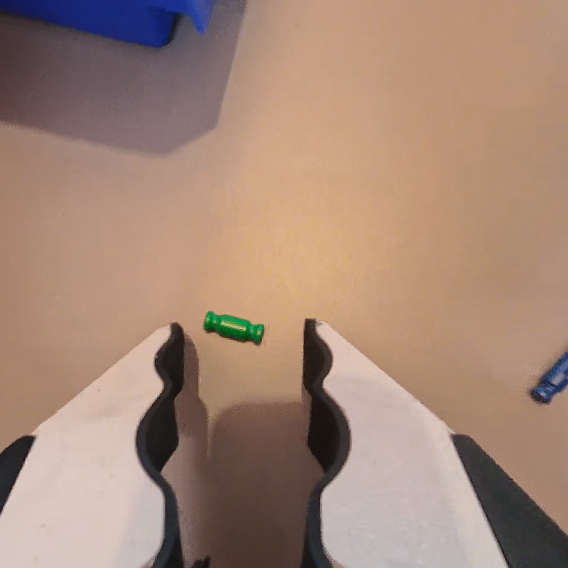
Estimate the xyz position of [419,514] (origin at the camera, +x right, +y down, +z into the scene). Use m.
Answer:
(0.020, 0.035, 0.074)

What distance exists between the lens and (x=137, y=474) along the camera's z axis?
78 millimetres

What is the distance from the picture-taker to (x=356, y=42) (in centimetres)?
16.8

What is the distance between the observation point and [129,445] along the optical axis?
0.084 meters

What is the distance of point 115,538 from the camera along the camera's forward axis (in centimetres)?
6.6

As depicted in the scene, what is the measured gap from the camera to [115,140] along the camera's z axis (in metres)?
0.164

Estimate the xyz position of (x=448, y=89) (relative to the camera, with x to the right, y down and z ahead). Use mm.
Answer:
(46, -52, 166)

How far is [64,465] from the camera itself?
8.0 cm

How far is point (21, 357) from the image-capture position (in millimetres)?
155

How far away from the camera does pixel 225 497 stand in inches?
5.86

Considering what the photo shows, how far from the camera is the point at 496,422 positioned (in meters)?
0.152
